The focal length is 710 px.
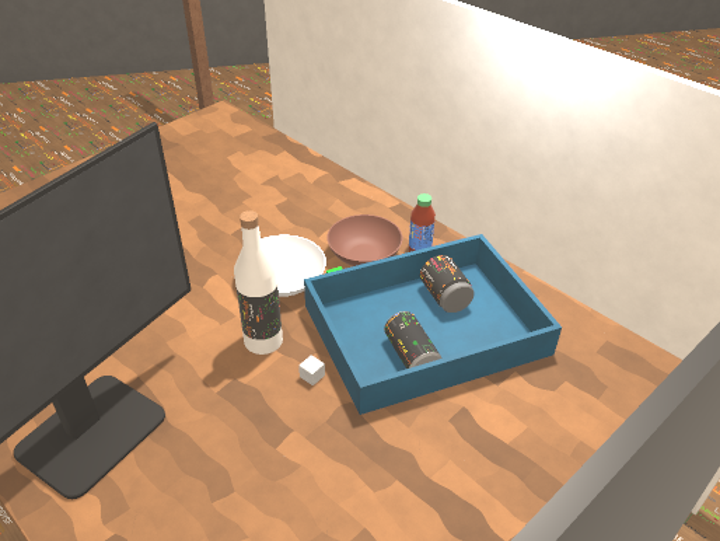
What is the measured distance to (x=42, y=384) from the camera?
1059mm

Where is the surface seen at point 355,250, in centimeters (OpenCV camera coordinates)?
(-1.1, -4.5, 159.2)

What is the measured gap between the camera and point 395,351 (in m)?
1.363

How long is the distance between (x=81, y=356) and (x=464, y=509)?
2.149ft

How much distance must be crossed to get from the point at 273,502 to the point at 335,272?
48.9cm

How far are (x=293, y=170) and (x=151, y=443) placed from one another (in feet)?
2.871

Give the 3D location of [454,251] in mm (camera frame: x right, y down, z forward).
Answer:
(200, -39, 1513)

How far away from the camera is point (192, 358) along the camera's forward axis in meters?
1.345

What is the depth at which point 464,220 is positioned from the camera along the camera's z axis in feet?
6.223

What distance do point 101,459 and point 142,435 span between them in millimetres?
76

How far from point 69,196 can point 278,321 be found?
0.475 m

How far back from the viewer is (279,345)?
1368 mm

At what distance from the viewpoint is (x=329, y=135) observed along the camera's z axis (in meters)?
2.150

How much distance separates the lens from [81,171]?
38.61 inches

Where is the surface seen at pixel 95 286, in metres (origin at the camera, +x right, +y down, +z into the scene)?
(-0.409, 0.025, 1.082)

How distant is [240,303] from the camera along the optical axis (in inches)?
50.72

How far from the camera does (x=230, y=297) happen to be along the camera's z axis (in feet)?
4.839

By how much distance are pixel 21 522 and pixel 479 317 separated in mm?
904
